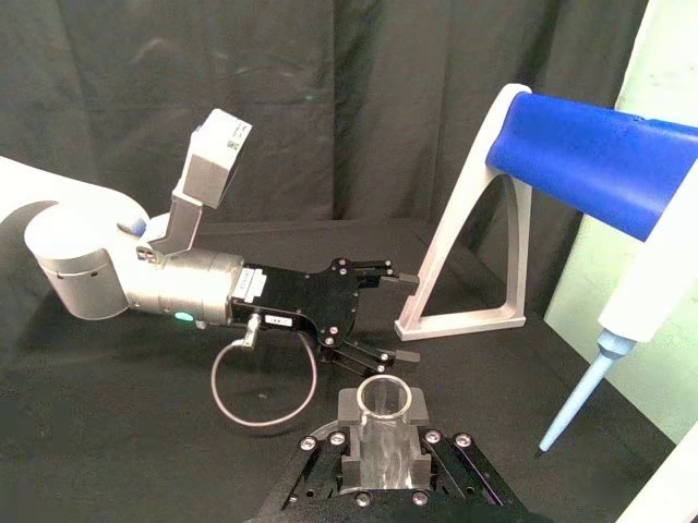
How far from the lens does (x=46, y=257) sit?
0.980ft

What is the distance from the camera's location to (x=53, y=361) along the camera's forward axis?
1.383 feet

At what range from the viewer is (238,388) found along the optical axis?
0.407 m

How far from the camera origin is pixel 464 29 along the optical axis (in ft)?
2.232

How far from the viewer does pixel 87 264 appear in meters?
0.310

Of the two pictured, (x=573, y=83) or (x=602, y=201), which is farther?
(x=573, y=83)

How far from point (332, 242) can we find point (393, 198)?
0.558ft

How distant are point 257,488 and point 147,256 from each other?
19.2 cm

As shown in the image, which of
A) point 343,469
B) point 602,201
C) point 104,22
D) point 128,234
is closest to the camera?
point 343,469

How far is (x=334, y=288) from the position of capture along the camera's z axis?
350 mm

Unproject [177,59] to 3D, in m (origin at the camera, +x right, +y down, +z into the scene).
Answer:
(-0.253, -0.301, 0.631)

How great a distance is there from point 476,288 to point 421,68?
1.220ft

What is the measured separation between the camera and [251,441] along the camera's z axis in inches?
14.09

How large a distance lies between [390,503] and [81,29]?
73.8 centimetres

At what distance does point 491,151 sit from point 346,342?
0.750ft

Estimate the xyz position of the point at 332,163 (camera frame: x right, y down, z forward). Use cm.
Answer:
(-2.8, -17.3, 75.3)

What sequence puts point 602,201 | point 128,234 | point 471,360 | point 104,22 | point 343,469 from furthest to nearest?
point 104,22 → point 471,360 → point 128,234 → point 602,201 → point 343,469

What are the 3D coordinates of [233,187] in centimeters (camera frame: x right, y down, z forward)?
(-19.7, -12.9, 74.2)

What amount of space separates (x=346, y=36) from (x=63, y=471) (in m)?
0.648

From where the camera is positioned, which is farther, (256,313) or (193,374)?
(193,374)

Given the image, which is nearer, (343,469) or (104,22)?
(343,469)

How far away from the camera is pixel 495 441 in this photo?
38.6 cm

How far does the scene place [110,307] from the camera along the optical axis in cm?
34.5
